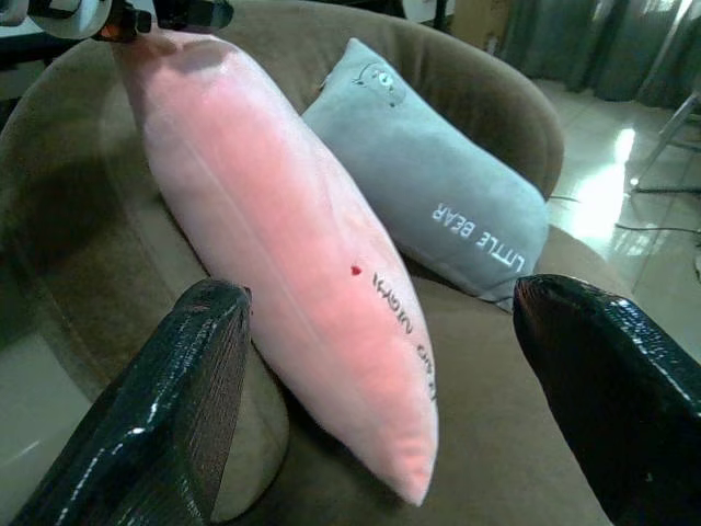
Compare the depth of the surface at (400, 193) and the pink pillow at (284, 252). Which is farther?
the surface at (400, 193)

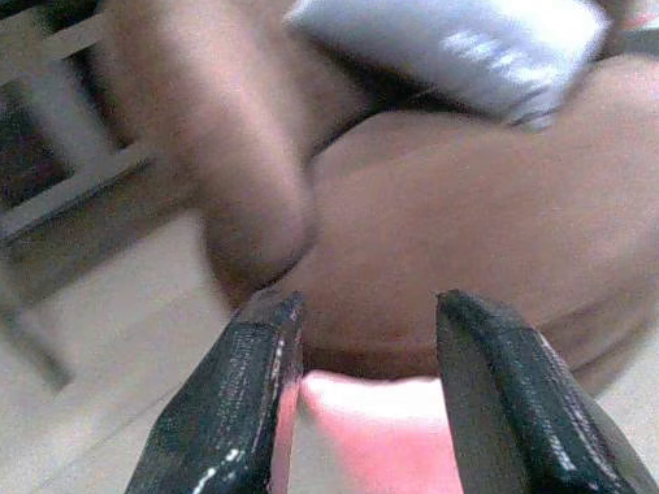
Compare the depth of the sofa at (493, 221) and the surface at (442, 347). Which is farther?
the sofa at (493, 221)

